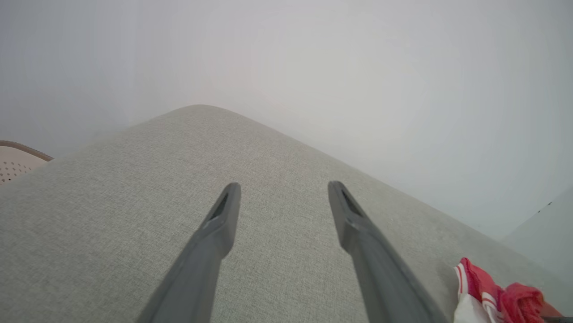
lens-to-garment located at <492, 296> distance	9 inches
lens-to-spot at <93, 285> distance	6 inches
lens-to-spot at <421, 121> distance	23 inches
